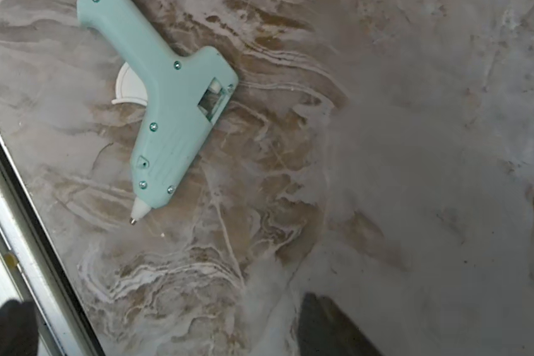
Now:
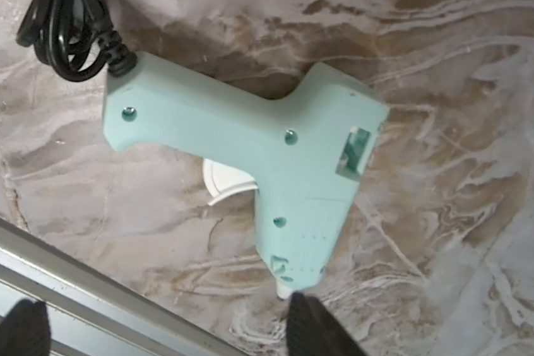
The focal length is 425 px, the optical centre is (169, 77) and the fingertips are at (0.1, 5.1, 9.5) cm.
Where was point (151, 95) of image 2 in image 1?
out of view
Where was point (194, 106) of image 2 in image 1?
[131, 14]
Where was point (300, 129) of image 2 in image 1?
[184, 63]
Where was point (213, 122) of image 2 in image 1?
[139, 29]
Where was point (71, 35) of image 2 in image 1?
out of view
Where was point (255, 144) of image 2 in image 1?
[156, 57]
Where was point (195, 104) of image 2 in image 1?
[133, 14]
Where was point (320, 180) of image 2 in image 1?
[187, 108]
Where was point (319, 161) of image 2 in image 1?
[190, 91]
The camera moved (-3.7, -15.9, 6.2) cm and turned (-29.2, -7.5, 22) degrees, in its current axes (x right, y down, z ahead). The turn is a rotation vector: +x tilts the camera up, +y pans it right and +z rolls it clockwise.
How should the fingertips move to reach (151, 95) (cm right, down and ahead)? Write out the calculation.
Match in image 1: out of view, so can't triangulate
Estimated depth ≈ 14.5 cm
Right of the camera = (x − centre x) × depth / focal length = (151 − 169) × 14.5 / 425 = -0.6 cm
Down from the camera = (y − centre y) × depth / focal length = (95 − 77) × 14.5 / 425 = 0.6 cm
Offset = (right, down, depth) − fingertips = (-0.6, 0.6, 14.5) − (0.1, 5.1, 9.5) = (-0.7, -4.5, 5.0) cm
Would closing now pinch that exact spot? no
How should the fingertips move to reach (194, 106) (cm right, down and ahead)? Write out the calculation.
Match in image 1: (131, 14)
Lens distortion: small
With the camera's turn undone = (131, 14) rotated by (29.2, 7.5, -22) degrees = (111, -228)
Disparity in y = -228 − 106 = -334 px
Pixels from centre = -228 − 77 = -305 px
Depth = (focal length × move down − pixels from centre × move ahead) / disparity = (425 × (-15.9) − (-305) × 6.2) / (-334) = (-6757.5 − (-1891)) / (-334) = -4866.5 / (-334) = 14.6 cm
Right of the camera = (x − centre x) × depth / focal length = (194 − 169) × 14.6 / 425 = 0.9 cm
Down from the camera = (y − centre y) × depth / focal length = (106 − 77) × 14.6 / 425 = 1.0 cm
Offset = (right, down, depth) − fingertips = (0.9, 1.0, 14.6) − (0.1, 5.1, 9.5) = (0.8, -4.1, 5.1) cm
Would closing now pinch that exact spot? no
